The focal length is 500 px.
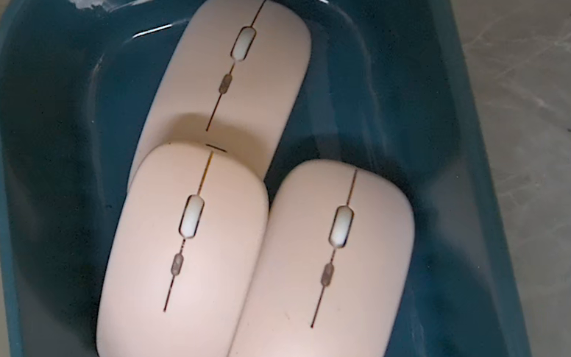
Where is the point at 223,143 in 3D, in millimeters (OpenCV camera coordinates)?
(-27, -14, 205)

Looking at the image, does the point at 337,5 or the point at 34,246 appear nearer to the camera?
the point at 34,246

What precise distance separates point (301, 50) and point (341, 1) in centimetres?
2.8

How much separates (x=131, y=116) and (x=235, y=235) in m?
0.081

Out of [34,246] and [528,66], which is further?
[528,66]

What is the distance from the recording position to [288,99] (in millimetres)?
213

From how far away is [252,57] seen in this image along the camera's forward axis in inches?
8.21

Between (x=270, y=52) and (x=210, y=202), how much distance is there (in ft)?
0.216

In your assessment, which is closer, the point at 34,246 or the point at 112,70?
the point at 34,246

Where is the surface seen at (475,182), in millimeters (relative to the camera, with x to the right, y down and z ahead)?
(54, 0, 168)

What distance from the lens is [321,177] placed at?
0.214 meters

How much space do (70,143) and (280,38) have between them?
10.5cm

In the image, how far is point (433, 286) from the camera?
22.0cm

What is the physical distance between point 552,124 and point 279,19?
0.386ft

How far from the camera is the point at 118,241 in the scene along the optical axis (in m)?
0.192

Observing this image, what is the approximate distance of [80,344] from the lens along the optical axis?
20.4 centimetres

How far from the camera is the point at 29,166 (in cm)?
18.1

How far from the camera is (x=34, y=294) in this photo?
0.576ft

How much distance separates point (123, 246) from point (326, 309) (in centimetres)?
8.2

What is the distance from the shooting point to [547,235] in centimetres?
23.6

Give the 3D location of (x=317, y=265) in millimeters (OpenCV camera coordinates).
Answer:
(10, 31, 206)
